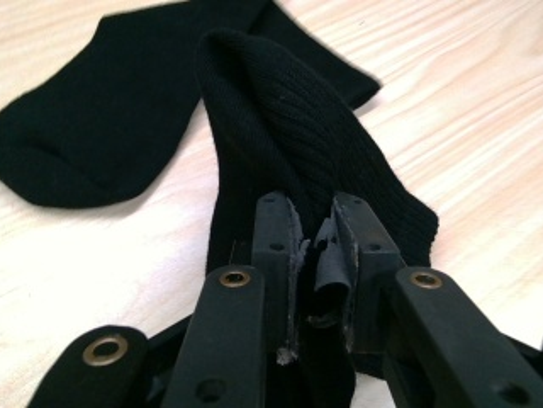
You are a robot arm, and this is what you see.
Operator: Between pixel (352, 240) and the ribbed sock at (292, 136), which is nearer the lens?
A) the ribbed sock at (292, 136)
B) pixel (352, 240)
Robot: B)
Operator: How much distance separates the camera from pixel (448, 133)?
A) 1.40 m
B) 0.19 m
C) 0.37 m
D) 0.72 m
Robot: B)
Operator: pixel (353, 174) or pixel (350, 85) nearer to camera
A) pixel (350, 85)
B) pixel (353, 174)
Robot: B)
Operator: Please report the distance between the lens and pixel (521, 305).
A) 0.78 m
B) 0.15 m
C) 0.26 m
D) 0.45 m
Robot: B)
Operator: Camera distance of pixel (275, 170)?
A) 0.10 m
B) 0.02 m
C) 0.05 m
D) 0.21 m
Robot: A)
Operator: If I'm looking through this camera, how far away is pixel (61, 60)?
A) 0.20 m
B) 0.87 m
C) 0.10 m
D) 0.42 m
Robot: A)
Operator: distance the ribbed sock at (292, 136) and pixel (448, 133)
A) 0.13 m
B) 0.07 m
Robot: A)
